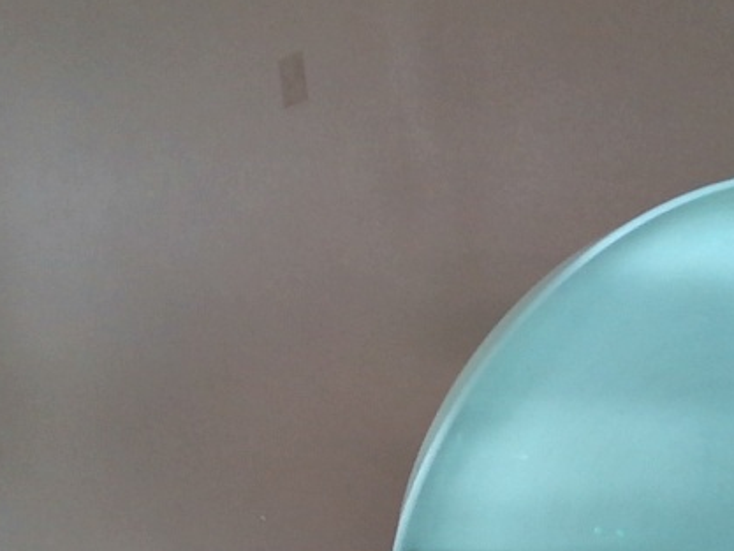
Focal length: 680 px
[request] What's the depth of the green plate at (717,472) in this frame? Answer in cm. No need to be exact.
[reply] 16
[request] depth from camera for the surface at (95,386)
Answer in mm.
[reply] 669
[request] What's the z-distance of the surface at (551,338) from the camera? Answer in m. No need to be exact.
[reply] 0.14
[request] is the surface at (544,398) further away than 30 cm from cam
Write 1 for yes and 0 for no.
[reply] 0
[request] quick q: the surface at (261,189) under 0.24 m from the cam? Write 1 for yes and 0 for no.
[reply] 0
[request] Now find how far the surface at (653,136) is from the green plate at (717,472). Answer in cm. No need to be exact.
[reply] 16
